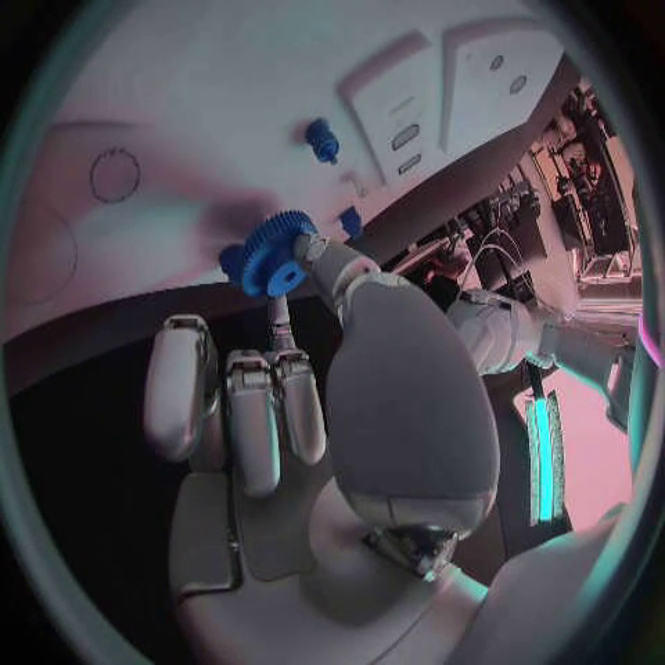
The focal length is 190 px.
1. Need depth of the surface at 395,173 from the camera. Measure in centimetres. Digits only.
14.2
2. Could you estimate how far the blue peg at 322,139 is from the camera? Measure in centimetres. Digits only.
8.0
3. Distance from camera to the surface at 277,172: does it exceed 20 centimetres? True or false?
false
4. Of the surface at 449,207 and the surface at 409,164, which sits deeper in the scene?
surface at 449,207
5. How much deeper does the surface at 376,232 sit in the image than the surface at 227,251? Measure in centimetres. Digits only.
15.1
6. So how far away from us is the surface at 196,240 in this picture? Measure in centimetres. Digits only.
10.3
